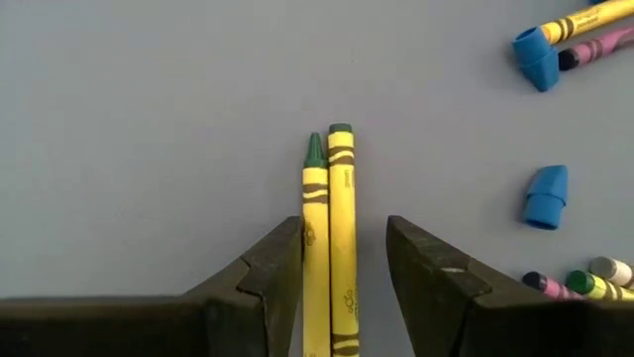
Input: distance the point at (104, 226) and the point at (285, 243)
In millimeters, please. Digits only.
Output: 69
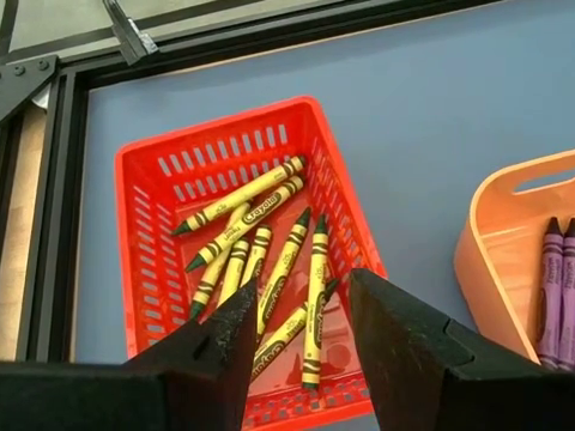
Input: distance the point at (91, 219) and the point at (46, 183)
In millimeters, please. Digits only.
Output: 38
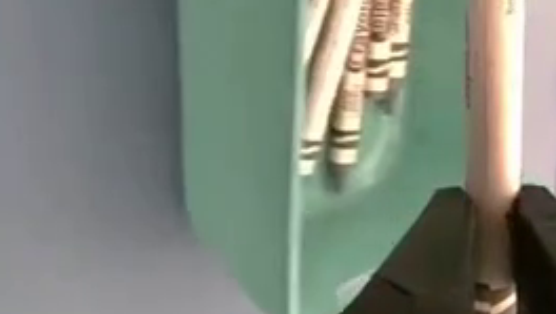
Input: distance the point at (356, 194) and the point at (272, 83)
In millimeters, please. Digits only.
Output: 105
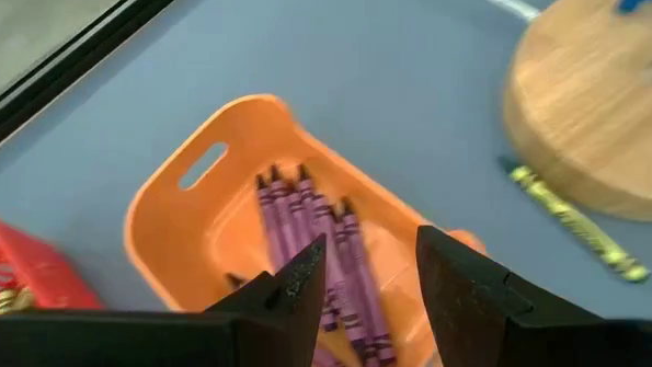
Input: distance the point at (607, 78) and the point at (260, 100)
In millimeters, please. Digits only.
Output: 187
